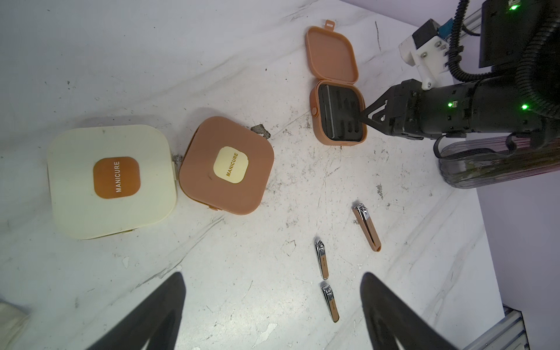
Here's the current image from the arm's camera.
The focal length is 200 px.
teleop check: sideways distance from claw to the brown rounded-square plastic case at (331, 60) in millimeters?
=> Right: 106 millimeters.
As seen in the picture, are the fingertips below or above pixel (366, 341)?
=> Above.
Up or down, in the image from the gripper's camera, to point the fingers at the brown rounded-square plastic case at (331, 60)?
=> Up.
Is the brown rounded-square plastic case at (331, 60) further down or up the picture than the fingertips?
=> Up.
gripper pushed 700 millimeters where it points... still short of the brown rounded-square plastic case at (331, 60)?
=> No.
